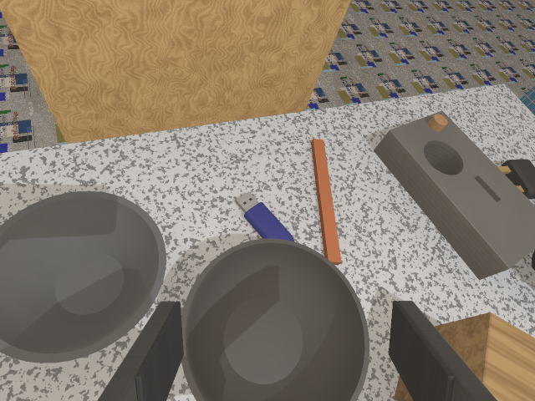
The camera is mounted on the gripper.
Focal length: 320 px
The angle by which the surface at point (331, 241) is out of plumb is 90 degrees.
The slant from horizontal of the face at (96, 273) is 0 degrees.
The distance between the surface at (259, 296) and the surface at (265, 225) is 5 cm.
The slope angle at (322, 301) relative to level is 55 degrees.
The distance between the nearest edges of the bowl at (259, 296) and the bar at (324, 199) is 3 cm.
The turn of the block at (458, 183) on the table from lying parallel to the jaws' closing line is 60 degrees.
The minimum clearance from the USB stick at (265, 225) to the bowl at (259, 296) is 2 cm.
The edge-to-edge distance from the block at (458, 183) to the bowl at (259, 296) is 12 cm.
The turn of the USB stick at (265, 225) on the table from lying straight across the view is 48 degrees.
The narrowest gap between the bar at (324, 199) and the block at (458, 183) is 5 cm.
